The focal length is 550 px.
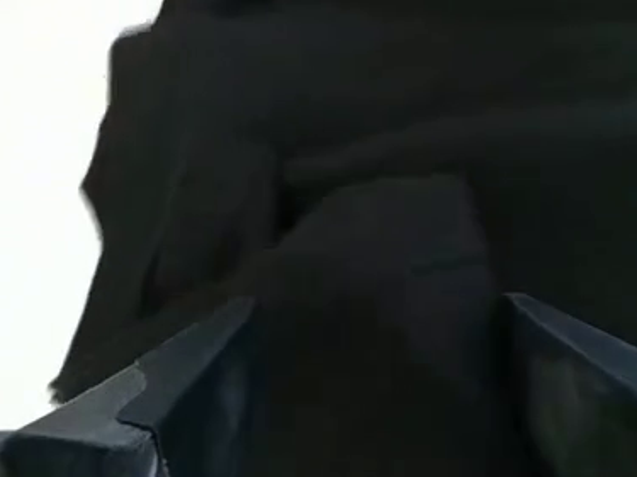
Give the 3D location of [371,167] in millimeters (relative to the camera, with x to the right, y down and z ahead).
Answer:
(13, -18, 135)

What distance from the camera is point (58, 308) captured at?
18.8 centimetres

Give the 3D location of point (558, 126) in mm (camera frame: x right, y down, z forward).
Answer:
(59, -27, 132)

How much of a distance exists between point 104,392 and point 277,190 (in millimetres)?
81

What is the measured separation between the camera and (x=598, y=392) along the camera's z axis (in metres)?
0.07

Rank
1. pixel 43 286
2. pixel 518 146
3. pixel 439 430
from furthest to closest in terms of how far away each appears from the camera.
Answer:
pixel 43 286 > pixel 518 146 > pixel 439 430

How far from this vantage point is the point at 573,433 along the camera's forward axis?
7.6 cm

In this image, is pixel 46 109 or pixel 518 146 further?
pixel 46 109

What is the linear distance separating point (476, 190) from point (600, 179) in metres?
0.03

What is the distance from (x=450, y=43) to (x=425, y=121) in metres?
0.03

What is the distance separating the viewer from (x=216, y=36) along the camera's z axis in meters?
0.16

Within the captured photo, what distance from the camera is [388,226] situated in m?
0.12

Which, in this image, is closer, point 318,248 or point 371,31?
point 318,248

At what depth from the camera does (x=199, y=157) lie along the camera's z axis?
0.15 meters

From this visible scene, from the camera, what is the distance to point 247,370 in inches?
3.56

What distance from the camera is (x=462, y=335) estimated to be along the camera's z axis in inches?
4.04

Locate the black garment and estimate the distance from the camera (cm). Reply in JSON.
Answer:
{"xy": [374, 274], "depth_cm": 10.9}

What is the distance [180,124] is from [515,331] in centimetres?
10.7
